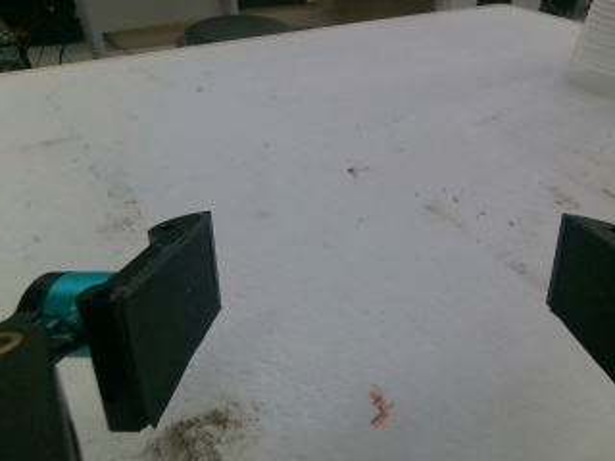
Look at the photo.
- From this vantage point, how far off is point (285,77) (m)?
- 0.354m
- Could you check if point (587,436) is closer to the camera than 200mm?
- yes
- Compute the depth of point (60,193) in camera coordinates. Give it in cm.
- 21.9cm
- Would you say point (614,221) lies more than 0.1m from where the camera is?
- yes
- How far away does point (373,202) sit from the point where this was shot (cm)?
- 21.5cm
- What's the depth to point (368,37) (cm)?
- 47.2cm
